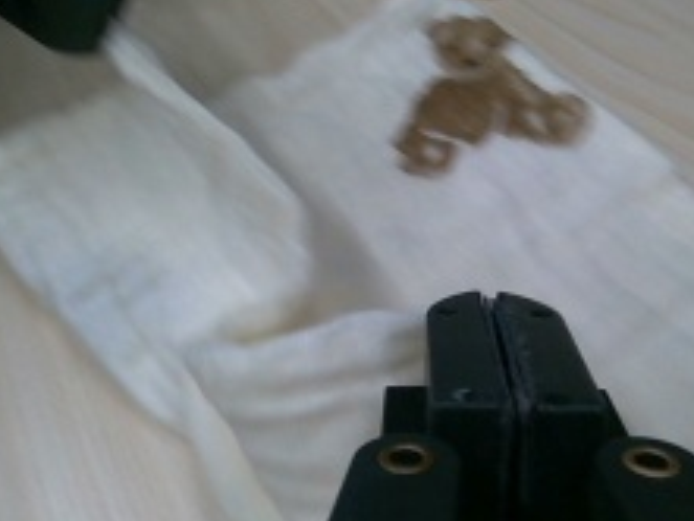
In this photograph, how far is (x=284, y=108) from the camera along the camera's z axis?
24.9 centimetres

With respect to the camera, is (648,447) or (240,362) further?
(240,362)

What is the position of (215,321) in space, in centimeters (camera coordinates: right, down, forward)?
(-3.5, 1.7, 19.0)

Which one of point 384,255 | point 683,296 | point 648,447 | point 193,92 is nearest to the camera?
point 648,447

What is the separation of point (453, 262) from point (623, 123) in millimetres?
75

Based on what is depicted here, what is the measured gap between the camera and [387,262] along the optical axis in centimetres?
19.6

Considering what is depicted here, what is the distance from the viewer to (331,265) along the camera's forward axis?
0.20 m

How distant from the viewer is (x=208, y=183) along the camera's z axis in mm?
224

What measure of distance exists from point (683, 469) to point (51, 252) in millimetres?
208

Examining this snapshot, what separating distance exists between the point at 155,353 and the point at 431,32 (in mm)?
155

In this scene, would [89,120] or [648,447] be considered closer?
[648,447]

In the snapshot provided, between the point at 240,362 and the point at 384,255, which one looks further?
the point at 384,255

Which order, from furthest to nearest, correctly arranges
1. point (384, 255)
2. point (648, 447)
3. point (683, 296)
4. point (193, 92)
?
point (193, 92) → point (384, 255) → point (683, 296) → point (648, 447)

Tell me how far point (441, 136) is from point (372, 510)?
0.577 feet

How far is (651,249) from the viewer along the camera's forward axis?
0.18 m

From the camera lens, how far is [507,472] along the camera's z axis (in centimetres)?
7.6

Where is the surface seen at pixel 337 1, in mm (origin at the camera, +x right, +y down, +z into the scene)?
(-3, -105, 286)

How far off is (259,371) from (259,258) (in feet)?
0.13

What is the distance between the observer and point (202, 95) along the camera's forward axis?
0.26 metres

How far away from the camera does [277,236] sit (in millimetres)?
200

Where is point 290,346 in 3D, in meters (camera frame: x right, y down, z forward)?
(-0.014, 0.022, 0.174)

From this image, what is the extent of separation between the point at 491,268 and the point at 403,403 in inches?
4.22

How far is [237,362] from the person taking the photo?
0.576 ft
